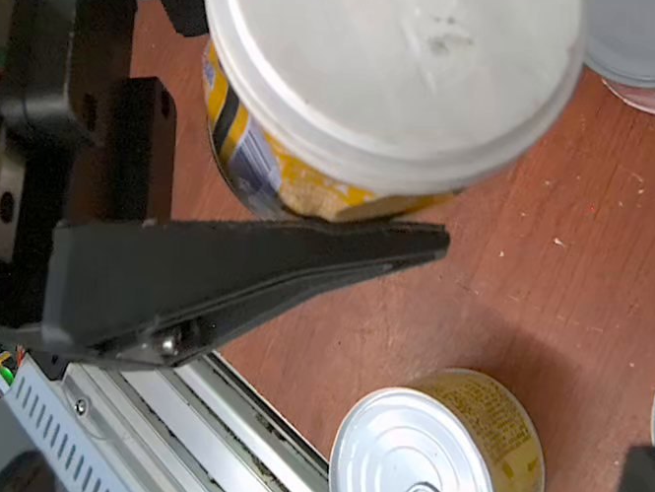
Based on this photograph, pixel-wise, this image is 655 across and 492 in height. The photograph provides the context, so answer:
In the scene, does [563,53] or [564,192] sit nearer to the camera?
[563,53]

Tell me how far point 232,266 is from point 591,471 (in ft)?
0.789

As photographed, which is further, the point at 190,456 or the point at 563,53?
the point at 190,456

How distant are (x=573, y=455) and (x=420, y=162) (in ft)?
0.829

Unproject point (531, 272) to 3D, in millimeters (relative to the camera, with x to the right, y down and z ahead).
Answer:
(97, 10, 322)

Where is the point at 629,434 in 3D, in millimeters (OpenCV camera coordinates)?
(128, 72, 299)

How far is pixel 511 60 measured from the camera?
10.1 cm

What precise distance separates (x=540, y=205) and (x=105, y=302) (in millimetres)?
244

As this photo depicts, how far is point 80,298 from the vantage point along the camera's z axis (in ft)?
0.396

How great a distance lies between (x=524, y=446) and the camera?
12.16 inches

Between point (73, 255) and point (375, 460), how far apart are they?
20.7 centimetres

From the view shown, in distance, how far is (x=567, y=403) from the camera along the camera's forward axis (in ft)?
1.029

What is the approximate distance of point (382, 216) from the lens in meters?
0.134

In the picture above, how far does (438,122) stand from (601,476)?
10.03 inches

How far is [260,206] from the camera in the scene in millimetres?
137

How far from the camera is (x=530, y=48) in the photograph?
10.2 centimetres

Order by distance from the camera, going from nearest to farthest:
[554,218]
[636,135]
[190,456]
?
[636,135] < [554,218] < [190,456]

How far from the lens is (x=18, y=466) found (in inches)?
3.81

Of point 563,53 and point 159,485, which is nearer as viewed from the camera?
point 563,53

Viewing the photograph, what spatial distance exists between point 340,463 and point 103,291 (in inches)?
8.26

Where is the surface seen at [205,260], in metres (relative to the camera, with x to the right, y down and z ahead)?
(-0.023, 0.002, 0.126)

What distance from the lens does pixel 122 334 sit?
125 mm

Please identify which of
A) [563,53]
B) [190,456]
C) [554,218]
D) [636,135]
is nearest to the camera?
[563,53]
